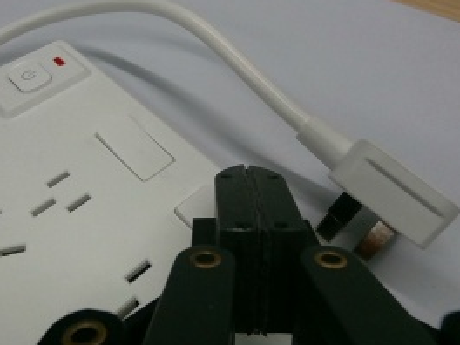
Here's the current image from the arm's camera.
Operator: How long is the plug @ (413, 208) in reality? No need to be exact.
Robot: 2 inches
